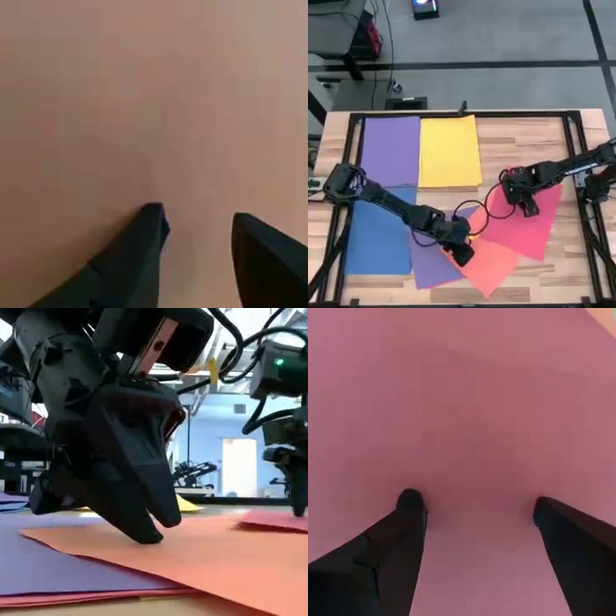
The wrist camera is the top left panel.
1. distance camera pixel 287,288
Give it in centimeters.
About 7.0 cm.
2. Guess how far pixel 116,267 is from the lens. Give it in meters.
About 0.073 m.
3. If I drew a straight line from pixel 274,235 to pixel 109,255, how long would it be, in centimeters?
About 3.7 cm.
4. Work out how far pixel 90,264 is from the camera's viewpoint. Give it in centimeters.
About 7.3 cm.
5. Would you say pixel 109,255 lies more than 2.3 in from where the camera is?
Yes.
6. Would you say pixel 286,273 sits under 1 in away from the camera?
No.
